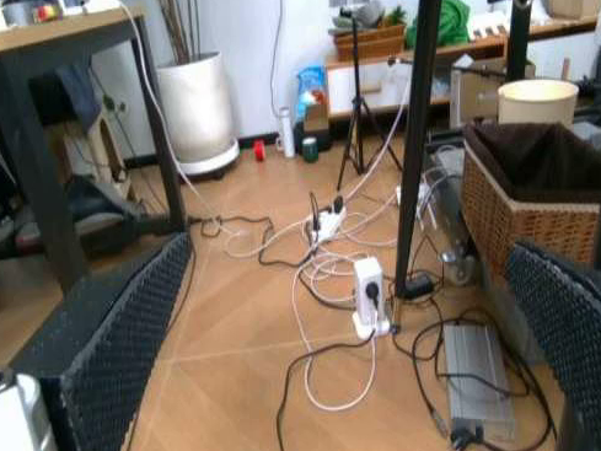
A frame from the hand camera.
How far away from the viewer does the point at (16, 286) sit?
1.69 m

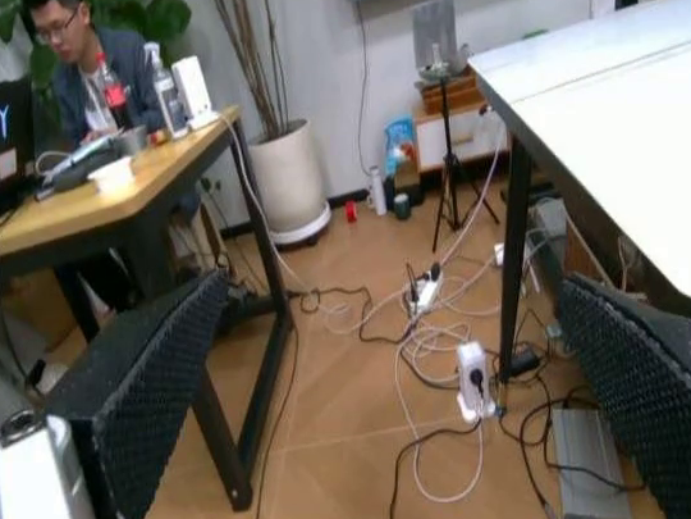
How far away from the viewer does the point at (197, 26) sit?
2.44 m

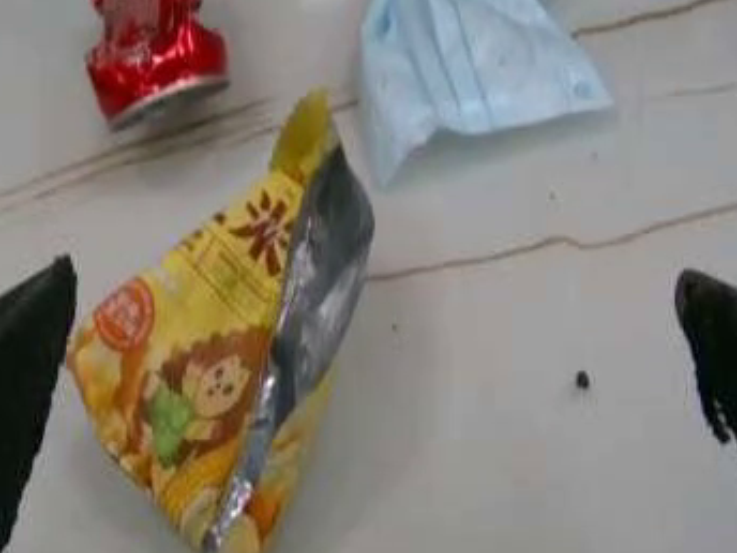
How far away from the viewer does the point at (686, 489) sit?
0.18 m

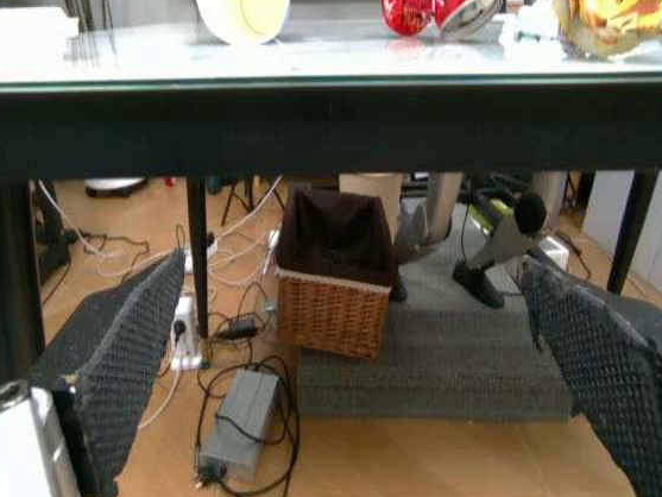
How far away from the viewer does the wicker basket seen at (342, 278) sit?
0.98 m

